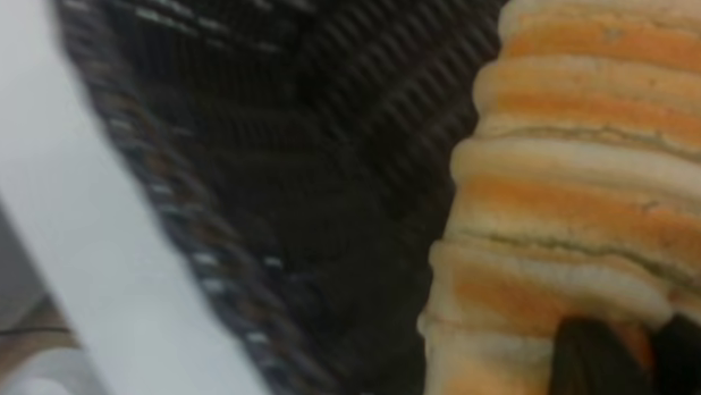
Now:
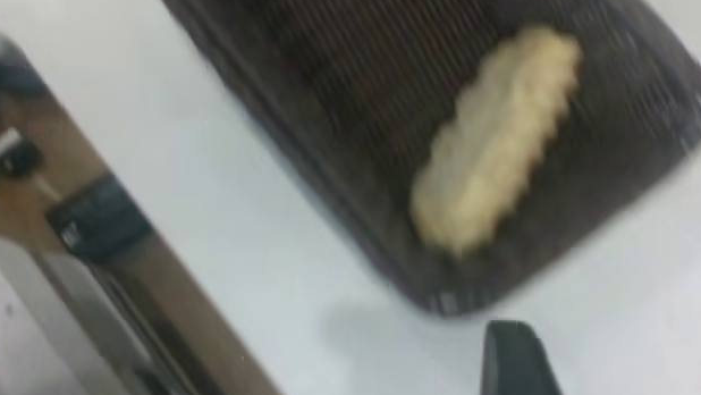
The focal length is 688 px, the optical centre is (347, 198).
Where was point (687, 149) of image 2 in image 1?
out of view
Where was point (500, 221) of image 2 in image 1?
out of view
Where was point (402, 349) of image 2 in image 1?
out of view
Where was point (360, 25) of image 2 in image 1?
hidden
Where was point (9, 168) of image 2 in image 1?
hidden
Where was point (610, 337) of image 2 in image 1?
out of view
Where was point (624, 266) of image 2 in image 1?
out of view
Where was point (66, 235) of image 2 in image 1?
hidden
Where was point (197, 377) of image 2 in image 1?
out of view
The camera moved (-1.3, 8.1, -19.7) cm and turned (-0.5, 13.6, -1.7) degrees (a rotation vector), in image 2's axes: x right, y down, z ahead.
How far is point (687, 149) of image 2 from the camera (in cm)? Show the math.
In image 1: out of view, so can't triangulate
Estimated depth ≈ 35.1 cm
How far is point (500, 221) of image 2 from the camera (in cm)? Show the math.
In image 1: out of view, so can't triangulate
Estimated depth ≈ 38.2 cm
